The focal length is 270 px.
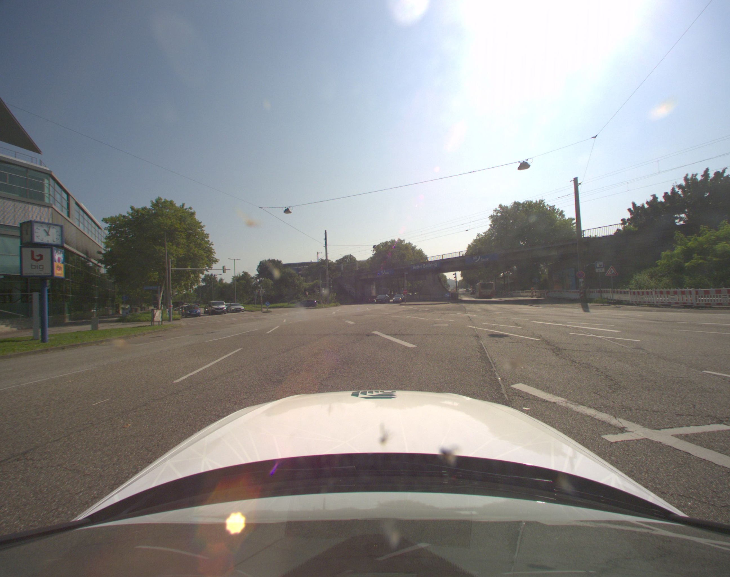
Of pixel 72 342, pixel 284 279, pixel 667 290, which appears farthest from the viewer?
pixel 284 279

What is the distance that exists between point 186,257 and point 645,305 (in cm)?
4673

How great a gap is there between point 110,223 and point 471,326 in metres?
42.1

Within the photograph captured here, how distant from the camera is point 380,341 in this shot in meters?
7.80

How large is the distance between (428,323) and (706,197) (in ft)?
149

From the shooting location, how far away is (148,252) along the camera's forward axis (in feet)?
107

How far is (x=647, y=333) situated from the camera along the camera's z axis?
8.05m

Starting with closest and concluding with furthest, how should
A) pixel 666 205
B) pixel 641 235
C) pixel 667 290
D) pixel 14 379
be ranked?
pixel 14 379, pixel 667 290, pixel 641 235, pixel 666 205

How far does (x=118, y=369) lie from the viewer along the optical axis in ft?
20.7

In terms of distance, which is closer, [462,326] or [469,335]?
[469,335]

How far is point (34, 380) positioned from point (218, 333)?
6.44m

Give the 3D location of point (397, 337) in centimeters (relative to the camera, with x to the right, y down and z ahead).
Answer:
(84, 153, 841)

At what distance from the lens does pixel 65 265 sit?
13.0 meters

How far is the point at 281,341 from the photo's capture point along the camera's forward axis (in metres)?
8.67

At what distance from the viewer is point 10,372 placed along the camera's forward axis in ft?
23.3

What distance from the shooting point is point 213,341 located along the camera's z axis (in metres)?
9.70

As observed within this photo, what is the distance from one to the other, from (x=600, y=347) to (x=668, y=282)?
66.5 feet

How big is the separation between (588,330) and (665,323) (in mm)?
4065

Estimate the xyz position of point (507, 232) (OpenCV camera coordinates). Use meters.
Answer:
(34.92, -13.75, 69.35)

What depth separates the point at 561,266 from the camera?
35.3m

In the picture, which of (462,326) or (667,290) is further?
(667,290)

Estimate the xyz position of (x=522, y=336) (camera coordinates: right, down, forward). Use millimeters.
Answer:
(4397, 1408, 7893)
